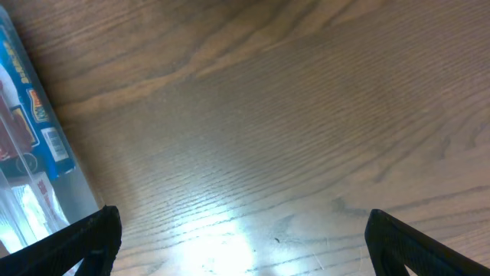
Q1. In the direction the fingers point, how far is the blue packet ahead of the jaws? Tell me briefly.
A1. 14 centimetres ahead.

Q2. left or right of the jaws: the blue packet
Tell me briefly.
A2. Left.

